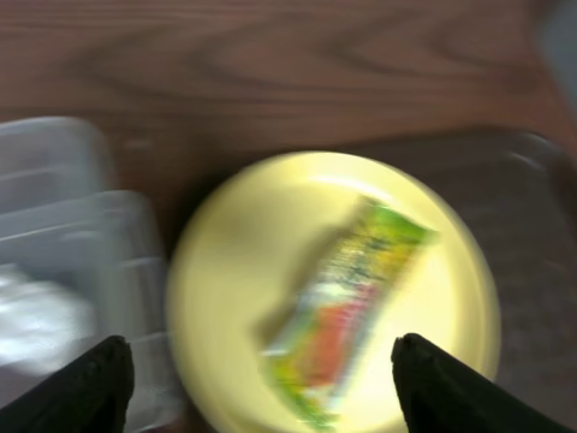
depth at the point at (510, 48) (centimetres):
35.2
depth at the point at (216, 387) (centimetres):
20.9
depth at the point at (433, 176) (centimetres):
29.2
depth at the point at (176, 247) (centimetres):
24.5
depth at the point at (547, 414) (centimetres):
25.0
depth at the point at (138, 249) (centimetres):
23.8
